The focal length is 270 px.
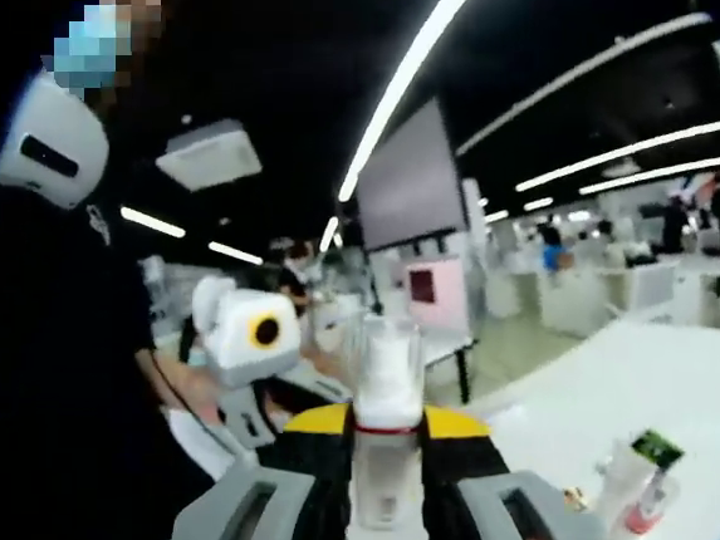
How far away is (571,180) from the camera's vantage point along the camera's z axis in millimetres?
3346

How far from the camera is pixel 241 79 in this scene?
5.372ft

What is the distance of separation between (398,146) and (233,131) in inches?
76.66

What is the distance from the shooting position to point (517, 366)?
202.5cm

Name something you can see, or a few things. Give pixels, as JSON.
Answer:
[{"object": "red-collared bottle", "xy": [642, 513]}, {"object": "tabletop", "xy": [675, 384]}]

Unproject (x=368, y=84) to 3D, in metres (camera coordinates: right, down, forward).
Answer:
(0.030, -1.768, 2.095)

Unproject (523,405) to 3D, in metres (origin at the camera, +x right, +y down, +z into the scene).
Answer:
(0.373, 0.313, 0.475)

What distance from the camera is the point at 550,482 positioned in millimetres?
230

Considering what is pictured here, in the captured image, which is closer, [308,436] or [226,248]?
[308,436]

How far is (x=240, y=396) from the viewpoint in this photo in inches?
6.54

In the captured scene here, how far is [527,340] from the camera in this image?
2502mm

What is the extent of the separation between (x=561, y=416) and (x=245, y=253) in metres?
5.526

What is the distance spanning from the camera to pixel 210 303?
178 mm

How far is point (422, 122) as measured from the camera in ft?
2.025

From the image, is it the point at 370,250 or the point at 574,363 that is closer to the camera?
the point at 574,363

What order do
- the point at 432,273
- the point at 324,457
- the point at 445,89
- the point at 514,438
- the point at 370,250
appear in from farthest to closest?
the point at 445,89, the point at 370,250, the point at 432,273, the point at 514,438, the point at 324,457

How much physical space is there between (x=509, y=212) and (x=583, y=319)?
3.073m

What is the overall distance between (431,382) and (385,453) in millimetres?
2204
